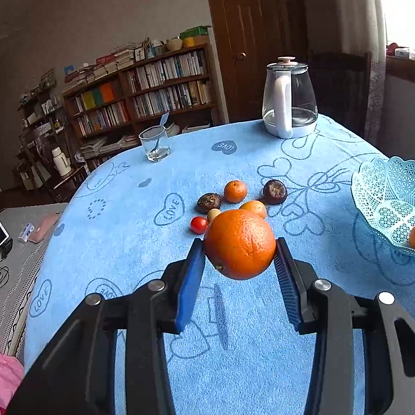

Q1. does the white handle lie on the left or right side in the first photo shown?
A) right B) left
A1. A

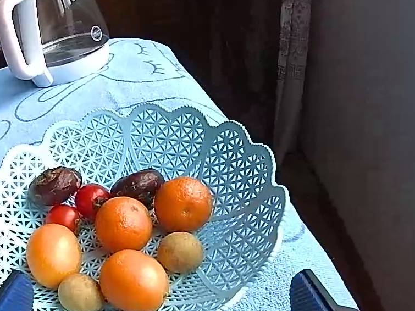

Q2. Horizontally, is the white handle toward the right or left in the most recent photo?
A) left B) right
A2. A

